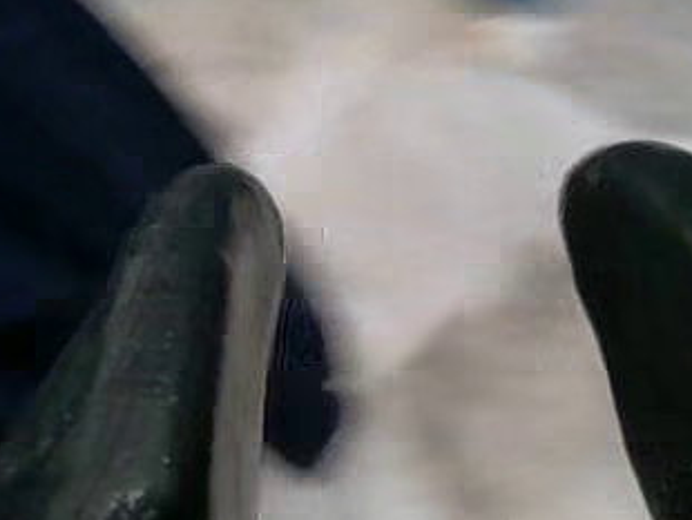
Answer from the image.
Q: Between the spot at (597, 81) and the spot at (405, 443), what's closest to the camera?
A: spot at (405, 443)
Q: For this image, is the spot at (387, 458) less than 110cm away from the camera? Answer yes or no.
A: yes
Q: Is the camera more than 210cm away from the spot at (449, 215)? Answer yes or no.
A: no
